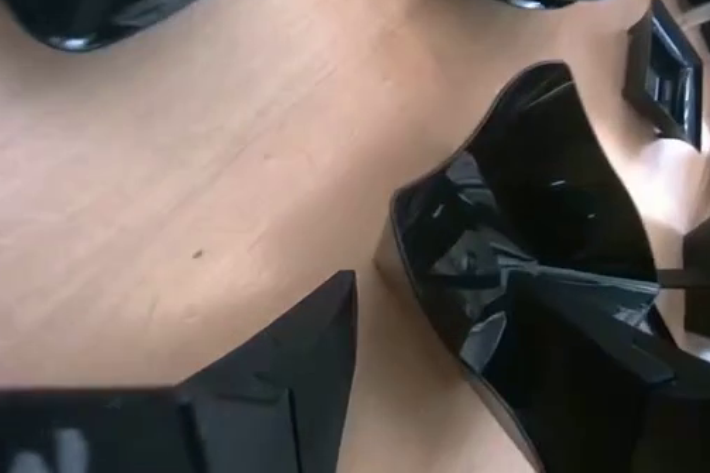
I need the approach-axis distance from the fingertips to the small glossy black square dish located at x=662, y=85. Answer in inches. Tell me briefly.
6.0 inches along the approach axis.
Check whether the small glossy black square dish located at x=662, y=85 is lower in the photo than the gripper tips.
No.
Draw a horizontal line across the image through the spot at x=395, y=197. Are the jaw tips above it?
No.
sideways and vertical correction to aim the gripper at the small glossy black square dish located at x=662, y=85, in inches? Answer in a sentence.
Jog 5.3 inches to the right and 1.5 inches up.
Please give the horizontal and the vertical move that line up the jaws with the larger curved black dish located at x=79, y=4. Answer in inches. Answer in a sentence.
The move is 2.3 inches to the left and 2.4 inches up.
